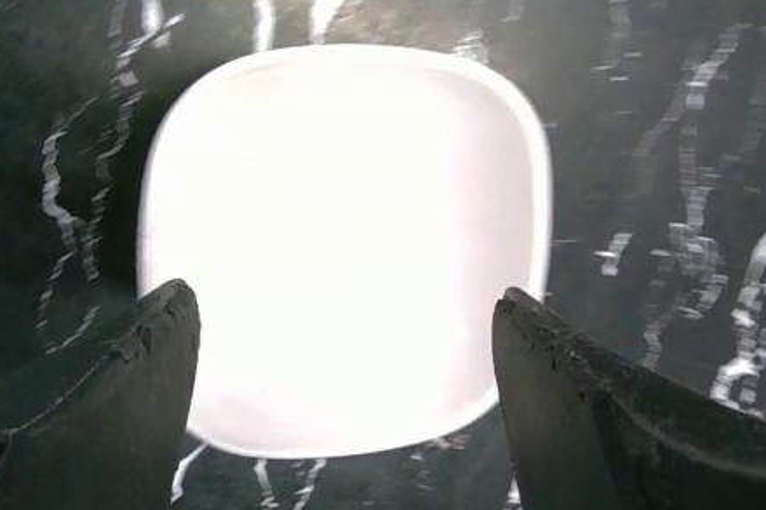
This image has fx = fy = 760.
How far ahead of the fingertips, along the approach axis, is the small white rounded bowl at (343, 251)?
3.3 cm or so.
